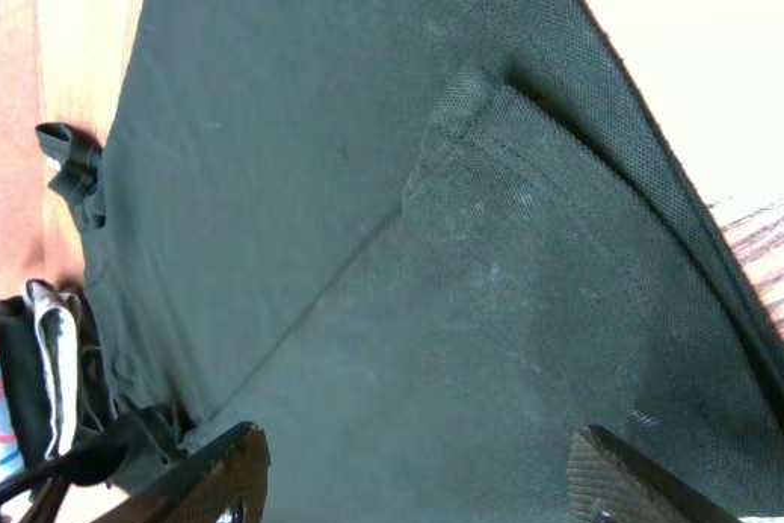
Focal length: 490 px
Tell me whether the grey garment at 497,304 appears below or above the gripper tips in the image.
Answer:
above
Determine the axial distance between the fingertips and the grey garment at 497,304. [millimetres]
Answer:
75
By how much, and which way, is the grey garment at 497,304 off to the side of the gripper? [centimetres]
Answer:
right by 2.7
